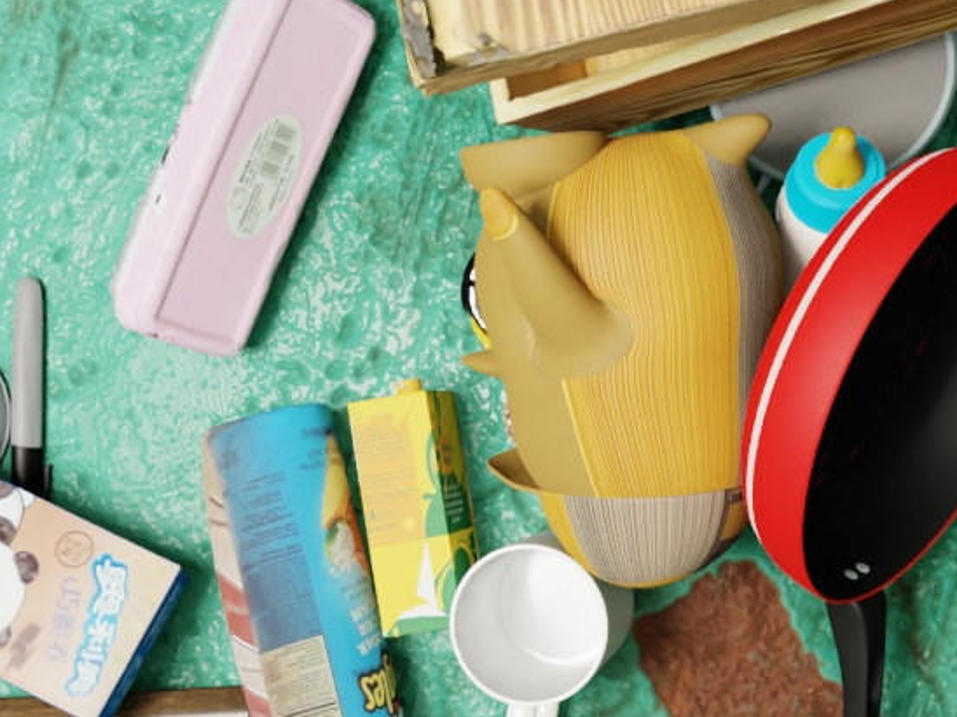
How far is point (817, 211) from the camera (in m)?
0.705
